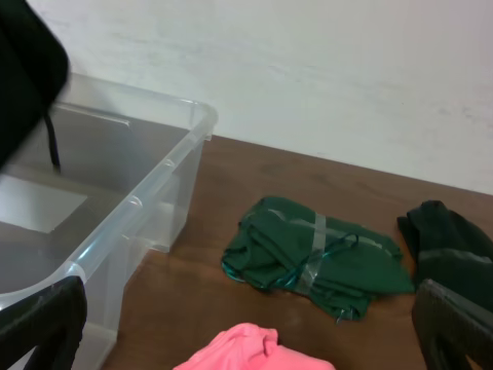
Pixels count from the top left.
[request] in this photo, which way does the pink cloth @ (x=243, y=348) have to slide to end up at the container @ (x=51, y=226): right or left?
[reply] left
[request] Is the green garment @ (x=270, y=252) left or right of the fingertips from this viewpoint?
[reply] right
[request] If the goal is to close the gap to the pink cloth @ (x=243, y=348), should the gripper travel up or down in the image?
[reply] down
[request] In this photo, which way must the pink cloth @ (x=243, y=348) travel vertically to reach the green garment @ (x=270, y=252): up or down?
[reply] up
[request] Which is it in the photo: is the container @ (x=51, y=226) up or down from the pink cloth @ (x=243, y=348)?
[reply] up
